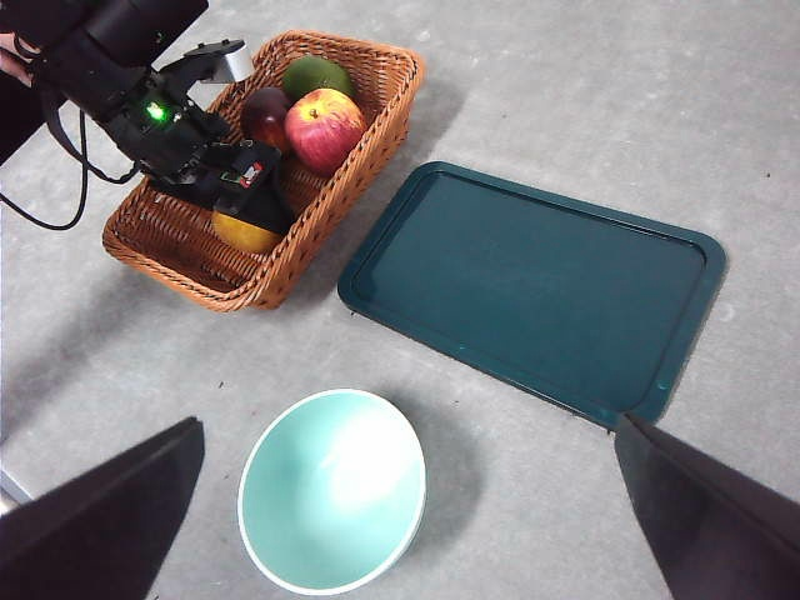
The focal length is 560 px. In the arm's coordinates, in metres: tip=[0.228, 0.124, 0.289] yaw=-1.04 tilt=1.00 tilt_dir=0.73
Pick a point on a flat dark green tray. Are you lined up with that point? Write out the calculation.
Flat dark green tray: at (539, 288)
Where the gripper would land if it went straight down: (540, 596)
Error right in the image ~ 0.025 m
Error up in the image ~ 0.207 m
Image right, in the arm's axes = (cos(yaw), sin(yaw)) = (cos(-1.04), sin(-1.04)) = (0.506, -0.862)
Image up, in the arm's axes = (-sin(yaw), cos(yaw)) = (0.862, 0.506)
Move = error right * image right + error up * image up = 0.025 * (0.506, -0.862) + 0.207 * (0.862, 0.506) = (0.191, 0.083) m
New position = tip + move = (0.228, 0.124) + (0.191, 0.083) = (0.419, 0.207) m
Distance to move = sqrt(0.191**2 + 0.083**2) = 0.208 m
Lined up (within 0.02 m)? 0.208 >= 0.02, so no
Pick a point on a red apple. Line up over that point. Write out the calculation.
Red apple: at (325, 126)
Where the gripper would land if it went straight down: (540, 596)
Error right in the image ~ -0.129 m
Error up in the image ~ 0.347 m
Image right, in the arm's axes = (cos(yaw), sin(yaw)) = (cos(-1.04), sin(-1.04)) = (0.506, -0.862)
Image up, in the arm's axes = (-sin(yaw), cos(yaw)) = (0.862, 0.506)
Move = error right * image right + error up * image up = -0.129 * (0.506, -0.862) + 0.347 * (0.862, 0.506) = (0.234, 0.287) m
New position = tip + move = (0.228, 0.124) + (0.234, 0.287) = (0.462, 0.411) m
Distance to move = sqrt(0.234**2 + 0.287**2) = 0.370 m
Lined up to begin with (within 0.02 m)? 0.370 >= 0.02, so no
